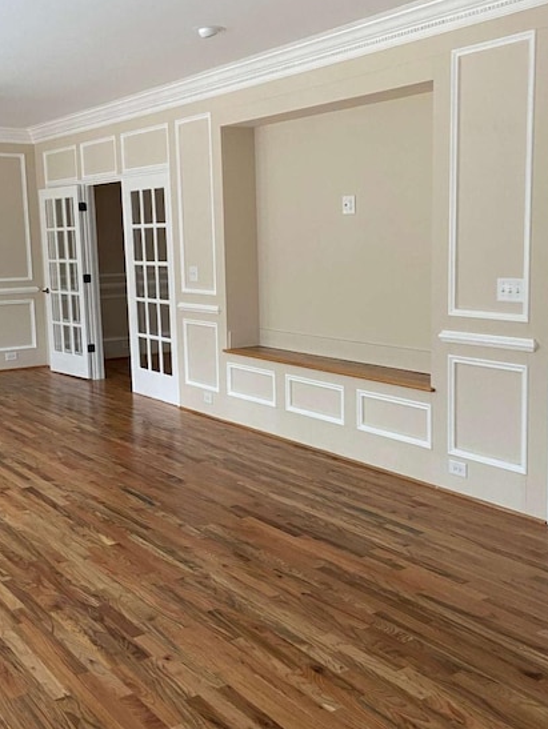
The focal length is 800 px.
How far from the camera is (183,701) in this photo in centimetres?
257

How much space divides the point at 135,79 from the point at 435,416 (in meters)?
3.58

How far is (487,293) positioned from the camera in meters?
4.26

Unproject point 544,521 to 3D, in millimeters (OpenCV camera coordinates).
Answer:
(1359, 791, 4078)

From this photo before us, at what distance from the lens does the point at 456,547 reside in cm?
381

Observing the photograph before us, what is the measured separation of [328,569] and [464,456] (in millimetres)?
1277

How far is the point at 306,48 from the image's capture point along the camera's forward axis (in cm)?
516

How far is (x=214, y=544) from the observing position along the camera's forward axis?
388cm

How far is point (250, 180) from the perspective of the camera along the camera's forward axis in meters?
6.30

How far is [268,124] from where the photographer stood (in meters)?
6.11

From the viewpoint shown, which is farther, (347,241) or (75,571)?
(347,241)

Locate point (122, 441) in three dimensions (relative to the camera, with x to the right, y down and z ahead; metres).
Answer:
(-1.12, 0.57, 5.84)

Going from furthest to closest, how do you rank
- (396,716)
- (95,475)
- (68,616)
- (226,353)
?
(226,353) → (95,475) → (68,616) → (396,716)

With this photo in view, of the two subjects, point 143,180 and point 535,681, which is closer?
point 535,681

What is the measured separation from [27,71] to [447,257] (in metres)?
3.39

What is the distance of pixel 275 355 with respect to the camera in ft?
19.8

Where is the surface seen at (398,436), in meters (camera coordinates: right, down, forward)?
(0.75, 0.44, 4.89)

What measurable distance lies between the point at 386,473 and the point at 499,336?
121 centimetres

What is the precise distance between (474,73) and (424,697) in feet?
10.1

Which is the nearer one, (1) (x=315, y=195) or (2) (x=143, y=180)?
(1) (x=315, y=195)

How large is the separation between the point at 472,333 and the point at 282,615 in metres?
1.96

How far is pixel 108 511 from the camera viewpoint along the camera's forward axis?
14.3 ft

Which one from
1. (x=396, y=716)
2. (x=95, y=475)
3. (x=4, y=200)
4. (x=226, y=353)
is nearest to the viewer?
(x=396, y=716)
